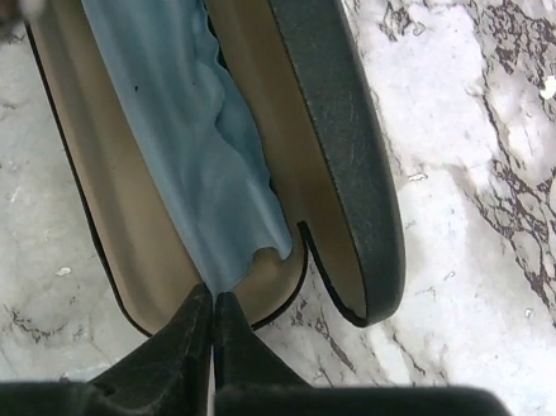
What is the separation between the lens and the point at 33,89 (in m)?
0.167

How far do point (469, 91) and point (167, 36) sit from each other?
0.105 meters

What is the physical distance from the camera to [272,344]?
16.3 cm

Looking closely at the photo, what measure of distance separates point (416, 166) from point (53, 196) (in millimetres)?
124

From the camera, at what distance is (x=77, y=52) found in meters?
0.162

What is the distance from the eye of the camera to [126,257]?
0.159 meters

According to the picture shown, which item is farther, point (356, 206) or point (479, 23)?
point (479, 23)

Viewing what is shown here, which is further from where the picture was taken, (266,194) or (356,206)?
(266,194)

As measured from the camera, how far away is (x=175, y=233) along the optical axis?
0.160 meters

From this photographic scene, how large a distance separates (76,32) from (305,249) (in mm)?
104

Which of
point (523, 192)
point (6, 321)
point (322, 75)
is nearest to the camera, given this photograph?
point (322, 75)

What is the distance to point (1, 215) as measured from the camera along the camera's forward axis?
16.1cm

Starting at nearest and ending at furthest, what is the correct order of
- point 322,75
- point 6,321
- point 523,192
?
point 322,75 < point 6,321 < point 523,192

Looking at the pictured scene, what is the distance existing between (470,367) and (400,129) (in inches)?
3.30

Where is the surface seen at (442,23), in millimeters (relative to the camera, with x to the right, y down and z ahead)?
(57, -64, 182)

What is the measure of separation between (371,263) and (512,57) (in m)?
0.120

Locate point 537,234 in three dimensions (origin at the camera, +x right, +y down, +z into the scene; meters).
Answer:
(0.088, 0.009, 0.176)

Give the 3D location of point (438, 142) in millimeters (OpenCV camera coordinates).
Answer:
(55, -22, 177)

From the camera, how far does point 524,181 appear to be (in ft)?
0.583

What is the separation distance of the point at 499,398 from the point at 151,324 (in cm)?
11.9

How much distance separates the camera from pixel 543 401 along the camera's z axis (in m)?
0.169

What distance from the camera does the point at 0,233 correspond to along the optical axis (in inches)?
6.29

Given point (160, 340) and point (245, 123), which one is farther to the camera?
point (245, 123)
